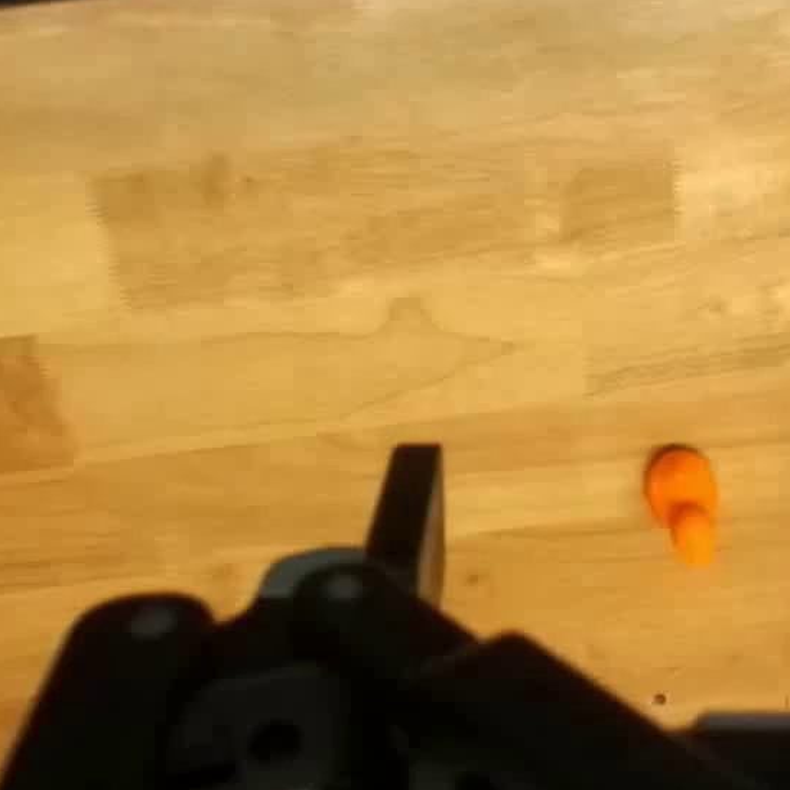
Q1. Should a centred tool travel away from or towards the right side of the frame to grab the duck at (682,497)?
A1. towards

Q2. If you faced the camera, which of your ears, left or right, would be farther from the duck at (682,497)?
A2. right

